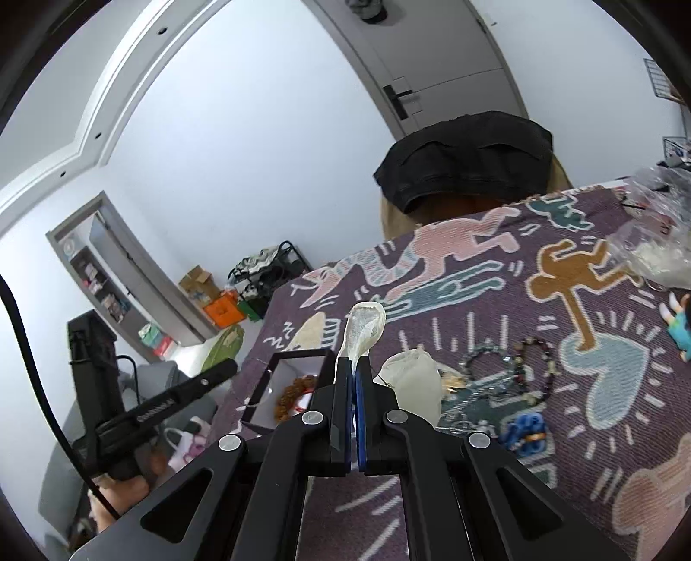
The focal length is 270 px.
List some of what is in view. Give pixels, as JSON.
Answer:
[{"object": "white mesh pouch", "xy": [364, 328]}, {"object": "blue bracelet", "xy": [524, 432]}, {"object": "clear plastic bag", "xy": [660, 242]}, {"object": "small figurine", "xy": [680, 319]}]

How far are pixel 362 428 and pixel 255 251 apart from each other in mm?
2200

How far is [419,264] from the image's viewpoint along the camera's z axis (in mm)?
445

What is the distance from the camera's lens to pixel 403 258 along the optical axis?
0.475 meters

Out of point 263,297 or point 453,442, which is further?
point 263,297

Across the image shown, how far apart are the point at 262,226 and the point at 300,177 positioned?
0.515m

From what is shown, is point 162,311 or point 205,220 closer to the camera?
point 205,220

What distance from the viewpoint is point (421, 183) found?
56.6 centimetres

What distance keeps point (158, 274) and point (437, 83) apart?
2839 mm

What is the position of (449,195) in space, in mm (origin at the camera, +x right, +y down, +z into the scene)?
(242, -248, 583)

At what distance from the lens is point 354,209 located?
5.716 feet

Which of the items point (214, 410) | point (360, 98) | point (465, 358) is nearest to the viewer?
point (465, 358)

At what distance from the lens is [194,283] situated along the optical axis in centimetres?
226.4

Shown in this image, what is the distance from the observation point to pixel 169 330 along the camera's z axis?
2.733 m

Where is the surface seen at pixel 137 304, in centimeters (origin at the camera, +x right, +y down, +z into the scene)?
(-283.0, 9.2, 273.3)

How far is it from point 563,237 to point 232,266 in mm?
2389

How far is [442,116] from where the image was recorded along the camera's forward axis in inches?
48.32

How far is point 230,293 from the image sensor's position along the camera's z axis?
233.0 centimetres
